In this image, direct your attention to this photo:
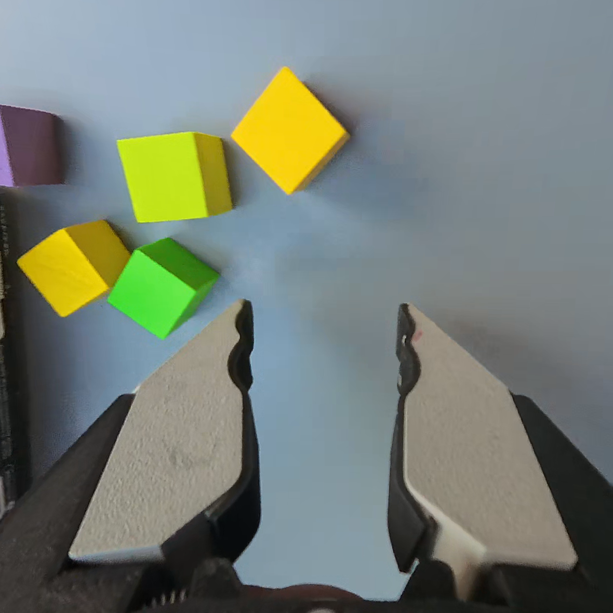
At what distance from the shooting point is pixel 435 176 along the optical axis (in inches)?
5.96

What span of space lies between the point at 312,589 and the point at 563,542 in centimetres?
20.3

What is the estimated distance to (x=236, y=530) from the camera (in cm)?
7.0

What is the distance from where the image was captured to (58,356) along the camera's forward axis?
0.20 meters

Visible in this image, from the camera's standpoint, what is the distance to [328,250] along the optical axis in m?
0.17

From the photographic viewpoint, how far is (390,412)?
0.18 m

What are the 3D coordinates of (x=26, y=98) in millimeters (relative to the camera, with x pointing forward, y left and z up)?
(166, 101, 74)

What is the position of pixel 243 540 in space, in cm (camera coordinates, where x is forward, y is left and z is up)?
(7.3, 1.1, -4.3)

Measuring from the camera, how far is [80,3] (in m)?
0.15

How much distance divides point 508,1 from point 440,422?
13.1 centimetres

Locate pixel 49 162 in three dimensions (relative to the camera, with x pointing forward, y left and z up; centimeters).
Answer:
(16.7, 9.5, 5.2)

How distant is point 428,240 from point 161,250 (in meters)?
0.10

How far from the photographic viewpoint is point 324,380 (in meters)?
0.18

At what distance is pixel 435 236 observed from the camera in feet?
0.52

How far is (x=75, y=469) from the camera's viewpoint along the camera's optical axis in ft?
0.24
